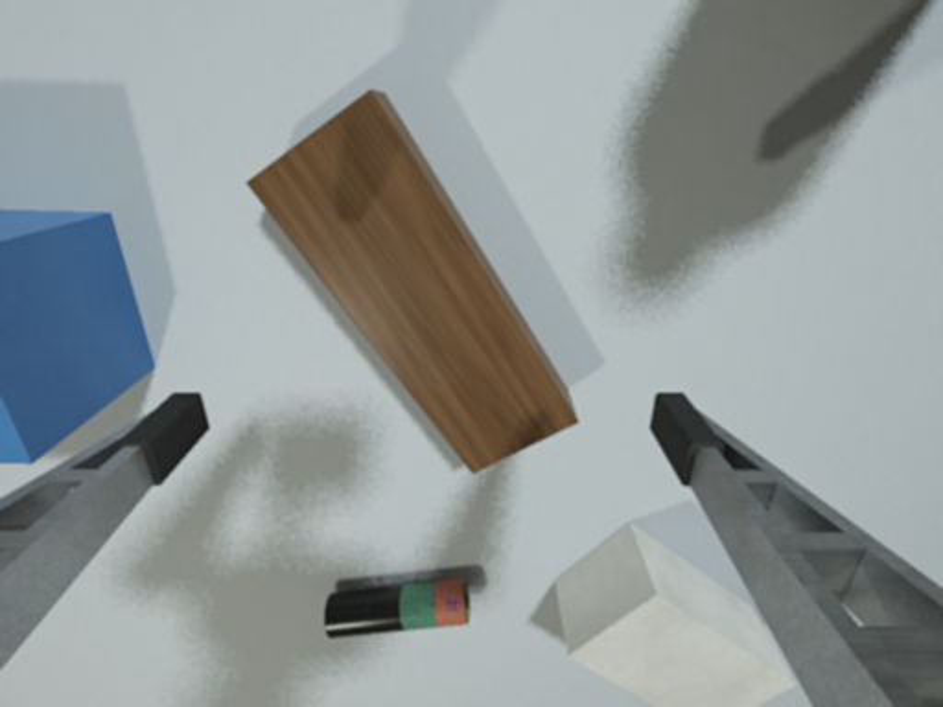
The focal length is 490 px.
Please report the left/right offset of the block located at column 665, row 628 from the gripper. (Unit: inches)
right: 3.6 in
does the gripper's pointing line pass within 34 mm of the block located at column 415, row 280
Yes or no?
yes
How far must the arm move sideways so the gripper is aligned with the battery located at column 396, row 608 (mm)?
left: 27 mm
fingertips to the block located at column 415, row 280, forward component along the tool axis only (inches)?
about 2.3 in
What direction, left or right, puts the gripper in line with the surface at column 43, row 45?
left
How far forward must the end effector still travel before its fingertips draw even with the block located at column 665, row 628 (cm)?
about 4.4 cm
